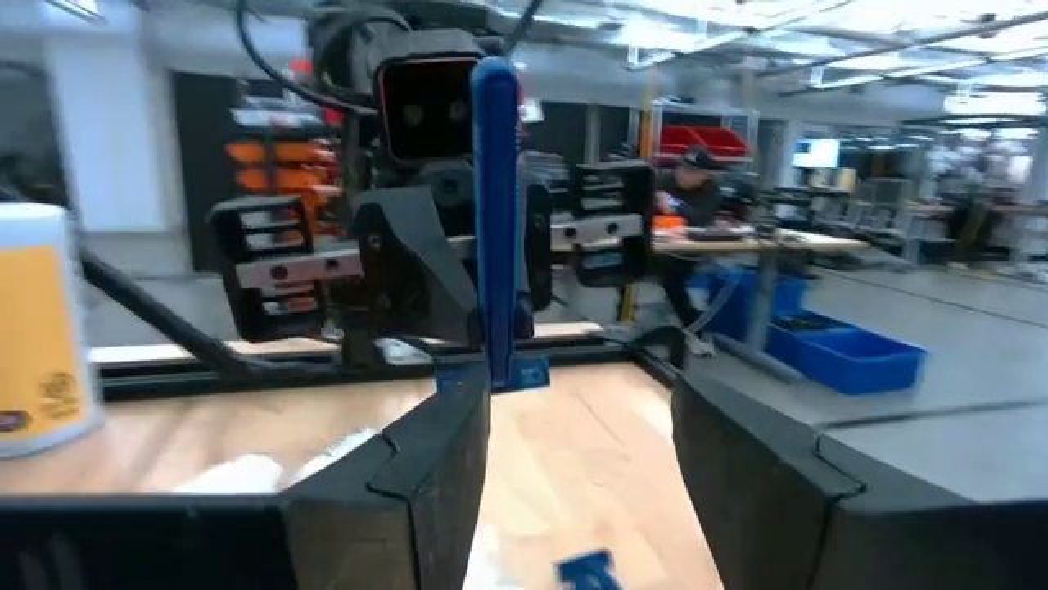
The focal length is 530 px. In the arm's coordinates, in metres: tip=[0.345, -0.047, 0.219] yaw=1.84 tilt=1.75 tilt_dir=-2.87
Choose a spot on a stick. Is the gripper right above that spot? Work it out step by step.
Stick: pixel (495, 212)
Going straight down, the gripper lands: below the picture
Error right in the picture ≈ -0.018 m
Error up in the picture ≈ 0.018 m
Picture right, in the arm's axes = (cos(yaw), sin(yaw)) = (cos(1.84), sin(1.84)) = (-0.266, 0.964)
Picture up, in the arm's axes = (-sin(yaw), cos(yaw)) = (-0.964, -0.266)
Move = error right × picture right + error up × picture up = -0.018 × (-0.266, 0.964) + 0.018 × (-0.964, -0.266) = (-0.013, -0.022) m
New position = tip + move = (0.345, -0.047) + (-0.013, -0.022) = (0.332, -0.069) m
Length of the move = √((-0.013)² + (-0.022)²) = 0.026 m
Lined up (within 0.02 m)? 0.026 ≥ 0.02, so no
